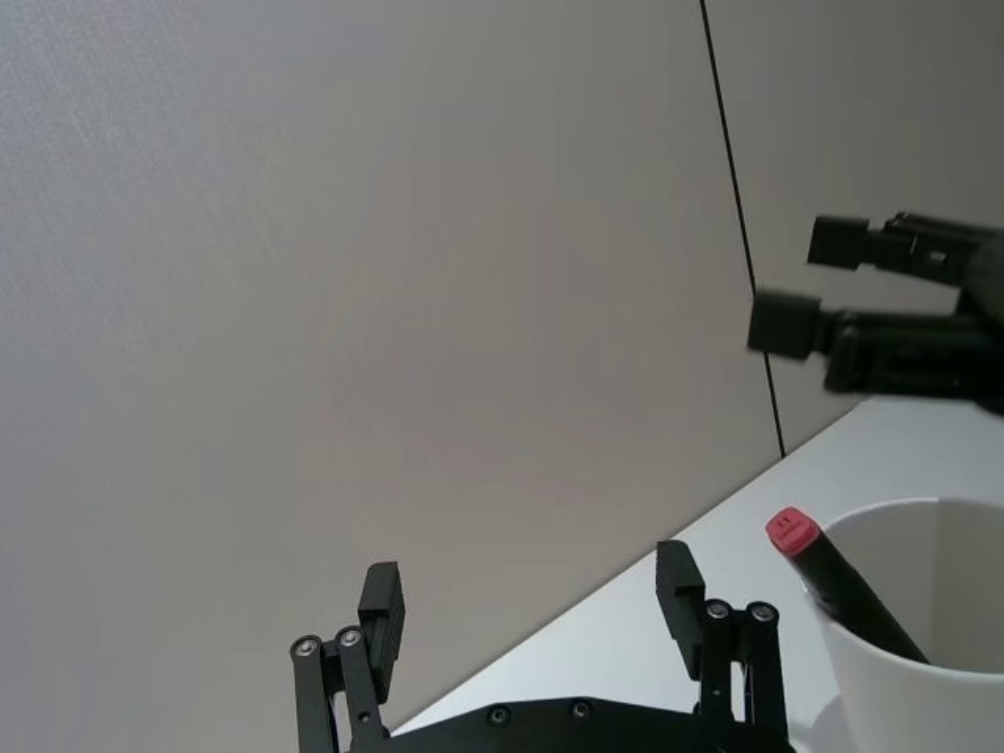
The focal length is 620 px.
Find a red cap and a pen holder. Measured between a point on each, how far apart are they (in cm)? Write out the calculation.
Red cap: pixel (793, 532), depth ≈ 18.9 cm
Pen holder: pixel (926, 711), depth ≈ 18.2 cm
Gap in the image plane ≈ 6.3 cm
Depth gap = 18.9 - 18.2 = 0.7 cm
Distance = √(gap in the image plane² + depth gap²) = √(6.3² + 0.7²) = 6.3 cm
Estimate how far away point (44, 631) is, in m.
0.276
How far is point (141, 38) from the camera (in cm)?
26.5
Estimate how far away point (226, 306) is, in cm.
29.5
